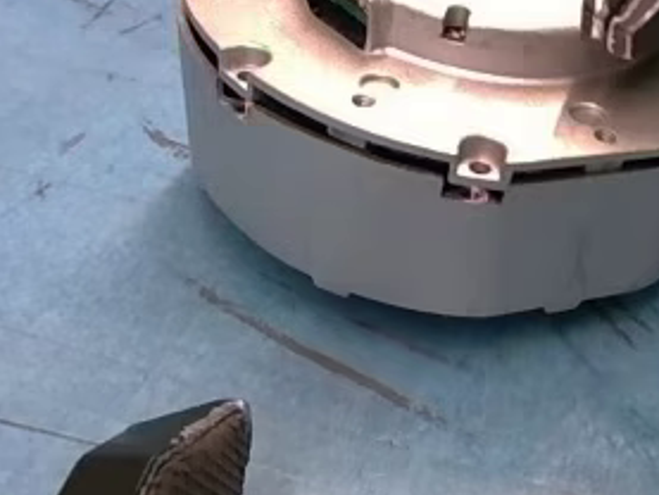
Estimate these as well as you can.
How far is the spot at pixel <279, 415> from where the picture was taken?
13.1 cm
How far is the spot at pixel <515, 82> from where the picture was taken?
13.1 cm
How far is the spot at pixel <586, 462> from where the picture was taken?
12.3 cm
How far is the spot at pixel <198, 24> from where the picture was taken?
13.9 cm
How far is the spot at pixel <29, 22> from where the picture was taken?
22.8 cm
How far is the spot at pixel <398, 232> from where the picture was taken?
12.9 cm
